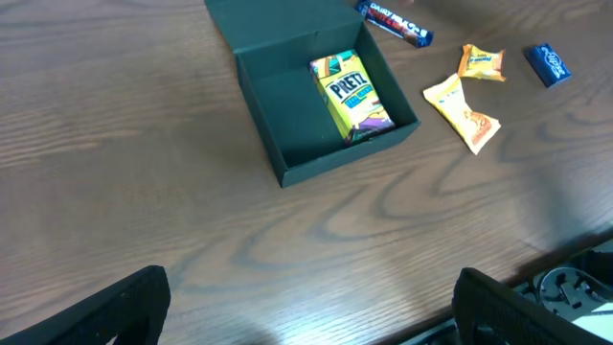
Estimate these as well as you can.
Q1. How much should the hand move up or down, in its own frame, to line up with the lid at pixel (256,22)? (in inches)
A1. up: 2.7

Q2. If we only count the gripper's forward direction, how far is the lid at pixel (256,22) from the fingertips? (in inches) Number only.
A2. 17.0

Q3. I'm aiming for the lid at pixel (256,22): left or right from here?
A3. left

